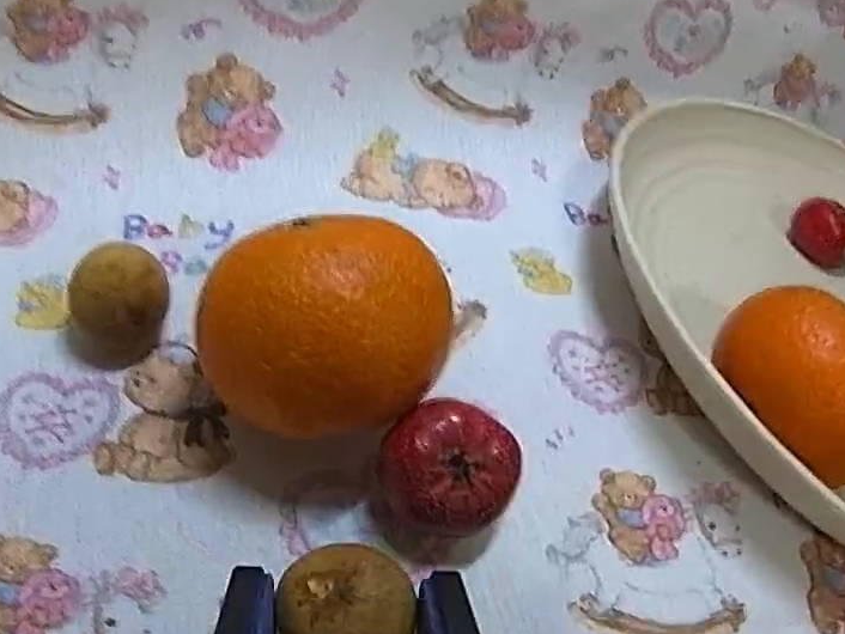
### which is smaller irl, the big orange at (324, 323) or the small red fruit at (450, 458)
The small red fruit

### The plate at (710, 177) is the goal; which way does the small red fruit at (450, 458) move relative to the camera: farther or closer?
Farther

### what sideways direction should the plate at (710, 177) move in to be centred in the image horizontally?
Left

